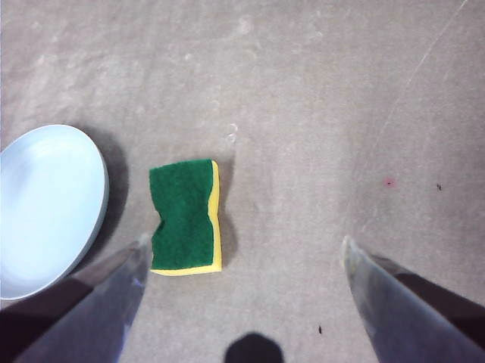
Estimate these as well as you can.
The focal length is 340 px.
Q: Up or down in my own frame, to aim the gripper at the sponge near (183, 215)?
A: Down.
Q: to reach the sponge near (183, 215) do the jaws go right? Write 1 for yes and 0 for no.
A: 0
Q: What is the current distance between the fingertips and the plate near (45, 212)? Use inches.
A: Approximately 13.8 inches.
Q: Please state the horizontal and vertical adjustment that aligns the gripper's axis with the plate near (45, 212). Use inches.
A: Left by 9.1 inches, down by 4.1 inches.
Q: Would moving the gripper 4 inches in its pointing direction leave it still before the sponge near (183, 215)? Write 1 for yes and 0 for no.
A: 1
